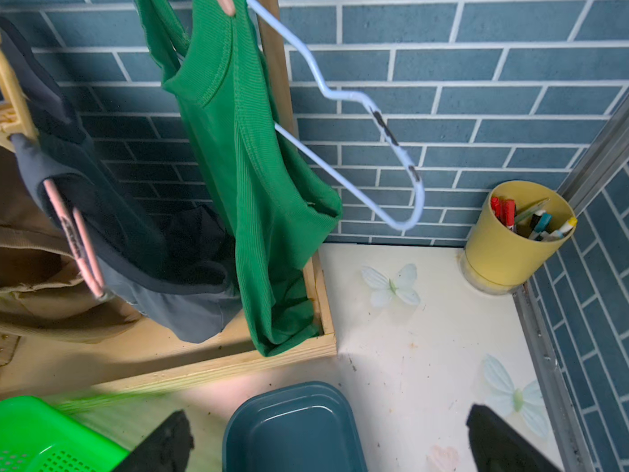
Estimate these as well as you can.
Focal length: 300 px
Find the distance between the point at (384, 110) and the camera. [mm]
419mm.
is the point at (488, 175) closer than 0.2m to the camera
No.
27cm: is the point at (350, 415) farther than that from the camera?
Yes.
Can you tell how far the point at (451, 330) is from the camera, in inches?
19.7in.
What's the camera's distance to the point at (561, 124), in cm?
41.4cm.
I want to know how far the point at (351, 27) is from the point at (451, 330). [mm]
441mm.
